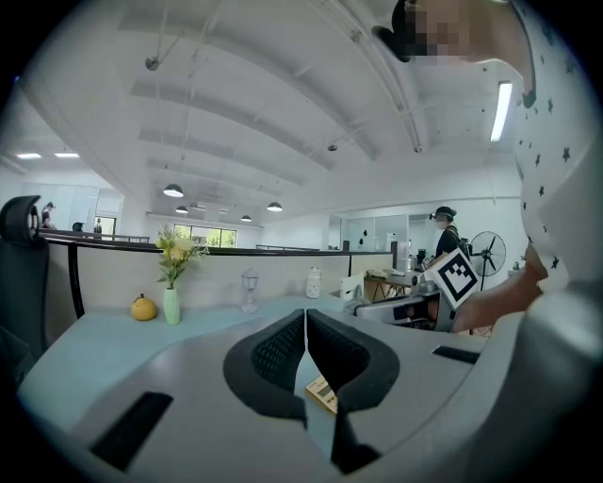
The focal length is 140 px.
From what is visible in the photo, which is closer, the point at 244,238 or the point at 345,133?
the point at 345,133

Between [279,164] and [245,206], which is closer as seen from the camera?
[279,164]

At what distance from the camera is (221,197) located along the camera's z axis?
17.126 ft

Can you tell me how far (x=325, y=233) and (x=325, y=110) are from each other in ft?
11.470

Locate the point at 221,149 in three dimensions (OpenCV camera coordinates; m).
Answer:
(-2.281, -2.567, 3.316)

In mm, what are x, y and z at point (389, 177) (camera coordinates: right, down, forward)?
(2294, -1629, 3212)

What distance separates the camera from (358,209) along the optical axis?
3942mm

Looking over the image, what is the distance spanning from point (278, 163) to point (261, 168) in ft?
1.866

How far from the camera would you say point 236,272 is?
631mm

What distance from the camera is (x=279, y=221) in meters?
5.946

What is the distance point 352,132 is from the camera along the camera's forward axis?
2.583 m

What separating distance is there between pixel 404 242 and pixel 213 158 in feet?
21.819

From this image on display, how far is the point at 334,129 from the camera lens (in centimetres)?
269.7

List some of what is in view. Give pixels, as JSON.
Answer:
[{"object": "calculator", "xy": [322, 393]}]

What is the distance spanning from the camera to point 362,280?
1189 mm

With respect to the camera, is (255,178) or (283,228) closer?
(255,178)

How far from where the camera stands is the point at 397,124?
2136mm

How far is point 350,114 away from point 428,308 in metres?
3.401
